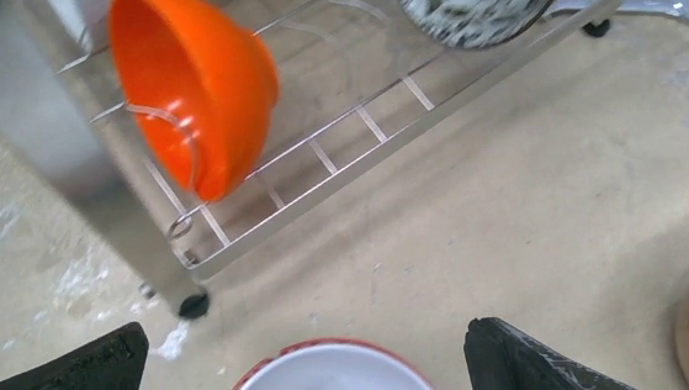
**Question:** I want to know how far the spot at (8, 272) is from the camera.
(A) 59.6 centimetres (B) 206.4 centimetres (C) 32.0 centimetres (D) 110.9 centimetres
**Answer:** C

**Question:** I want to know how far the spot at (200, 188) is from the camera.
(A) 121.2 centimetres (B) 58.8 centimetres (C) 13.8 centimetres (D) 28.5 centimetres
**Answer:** D

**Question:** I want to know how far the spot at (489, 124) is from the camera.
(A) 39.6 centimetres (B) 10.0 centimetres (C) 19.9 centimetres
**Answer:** A

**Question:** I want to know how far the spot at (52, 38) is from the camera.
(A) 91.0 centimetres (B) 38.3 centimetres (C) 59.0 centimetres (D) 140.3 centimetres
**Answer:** B

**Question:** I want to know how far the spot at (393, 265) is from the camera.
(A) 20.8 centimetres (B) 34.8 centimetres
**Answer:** B

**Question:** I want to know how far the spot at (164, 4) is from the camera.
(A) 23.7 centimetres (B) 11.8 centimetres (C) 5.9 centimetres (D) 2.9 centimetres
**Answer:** A

